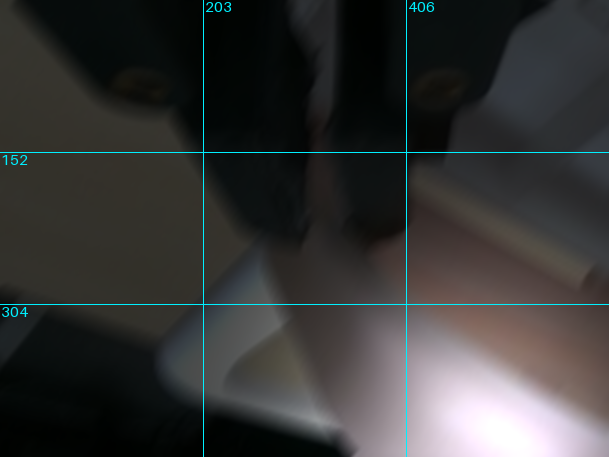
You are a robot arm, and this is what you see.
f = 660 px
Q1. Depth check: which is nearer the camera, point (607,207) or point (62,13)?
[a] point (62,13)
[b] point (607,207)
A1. [a] point (62,13)

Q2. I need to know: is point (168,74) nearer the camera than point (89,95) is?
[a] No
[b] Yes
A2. [b] Yes

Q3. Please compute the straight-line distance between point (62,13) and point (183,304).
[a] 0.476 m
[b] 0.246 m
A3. [a] 0.476 m

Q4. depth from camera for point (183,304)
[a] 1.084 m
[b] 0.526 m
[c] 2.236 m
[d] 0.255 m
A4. [b] 0.526 m

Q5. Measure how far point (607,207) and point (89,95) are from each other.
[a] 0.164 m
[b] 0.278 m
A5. [b] 0.278 m

